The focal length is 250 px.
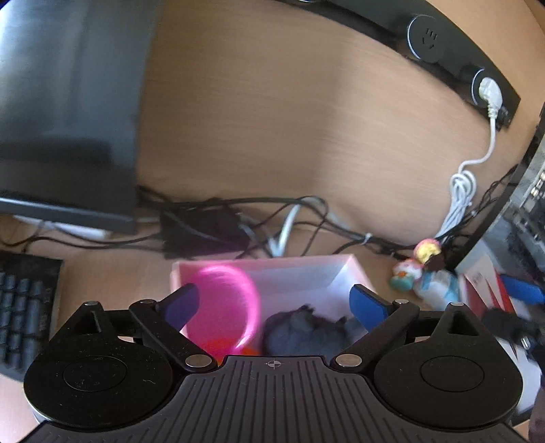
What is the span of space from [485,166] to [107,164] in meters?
0.56

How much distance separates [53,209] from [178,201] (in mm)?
175

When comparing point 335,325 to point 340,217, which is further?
point 340,217

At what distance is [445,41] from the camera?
0.20 metres

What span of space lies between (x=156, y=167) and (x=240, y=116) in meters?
0.12

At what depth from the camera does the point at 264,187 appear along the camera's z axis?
0.34 m

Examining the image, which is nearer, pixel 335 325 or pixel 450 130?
pixel 335 325

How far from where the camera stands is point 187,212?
315 millimetres

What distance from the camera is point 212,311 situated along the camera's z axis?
0.690ft

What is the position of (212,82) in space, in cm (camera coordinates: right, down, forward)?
(-6.6, -15.4, 24.1)

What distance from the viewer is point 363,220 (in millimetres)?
399

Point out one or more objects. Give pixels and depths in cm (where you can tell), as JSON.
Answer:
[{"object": "keyboard", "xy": [24, 307]}, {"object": "pink box", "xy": [266, 263], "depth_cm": 24.3}, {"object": "blurred pink ring", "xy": [223, 300]}]

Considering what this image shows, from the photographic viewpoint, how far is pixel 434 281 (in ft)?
1.14

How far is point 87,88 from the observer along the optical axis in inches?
4.68

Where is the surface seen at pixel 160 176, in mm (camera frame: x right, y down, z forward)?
(-145, -64, 301)

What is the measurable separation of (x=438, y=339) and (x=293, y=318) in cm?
15.0

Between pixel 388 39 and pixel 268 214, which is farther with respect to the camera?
pixel 268 214

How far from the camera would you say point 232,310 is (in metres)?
0.21
